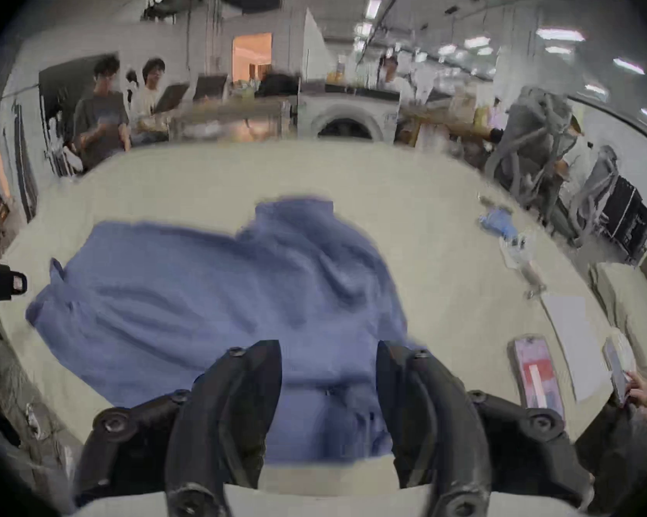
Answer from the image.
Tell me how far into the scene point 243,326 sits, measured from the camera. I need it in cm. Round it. 22 centimeters
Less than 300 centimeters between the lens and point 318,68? No
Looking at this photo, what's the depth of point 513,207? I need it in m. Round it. 0.54 meters
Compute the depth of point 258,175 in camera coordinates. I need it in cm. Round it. 53 centimeters
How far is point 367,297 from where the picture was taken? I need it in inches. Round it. 10 inches
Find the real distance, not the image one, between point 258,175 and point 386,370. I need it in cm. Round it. 55 centimeters
